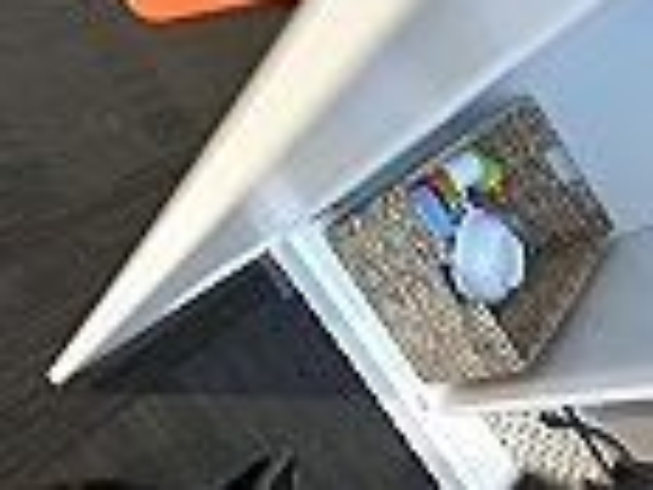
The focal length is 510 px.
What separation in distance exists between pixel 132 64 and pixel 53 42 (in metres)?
0.111

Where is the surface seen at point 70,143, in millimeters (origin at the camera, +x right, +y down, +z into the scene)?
(-365, -145, 745)

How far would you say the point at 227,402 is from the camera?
2.468ft

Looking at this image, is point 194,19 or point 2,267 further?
point 194,19

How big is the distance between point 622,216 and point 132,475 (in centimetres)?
89.3

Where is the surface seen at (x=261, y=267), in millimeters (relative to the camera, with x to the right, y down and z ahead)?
(-107, 38, 850)

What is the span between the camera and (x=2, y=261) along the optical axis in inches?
25.87

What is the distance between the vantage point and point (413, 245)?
27.75 inches

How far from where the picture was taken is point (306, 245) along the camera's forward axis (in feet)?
2.661

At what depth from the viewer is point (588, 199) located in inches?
36.06

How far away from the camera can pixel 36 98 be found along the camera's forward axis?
73.9 cm

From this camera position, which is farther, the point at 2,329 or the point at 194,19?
the point at 194,19

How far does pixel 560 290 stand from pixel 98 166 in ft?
2.429

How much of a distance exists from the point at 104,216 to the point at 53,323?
0.163 m

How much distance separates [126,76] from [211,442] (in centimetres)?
57.9

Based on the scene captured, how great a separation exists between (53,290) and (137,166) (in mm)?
222

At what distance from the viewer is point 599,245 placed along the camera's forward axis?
2.842 feet

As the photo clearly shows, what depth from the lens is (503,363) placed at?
2.305 ft

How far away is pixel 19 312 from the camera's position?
651 millimetres

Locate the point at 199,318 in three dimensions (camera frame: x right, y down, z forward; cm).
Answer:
(-19.0, 11.1, 77.0)
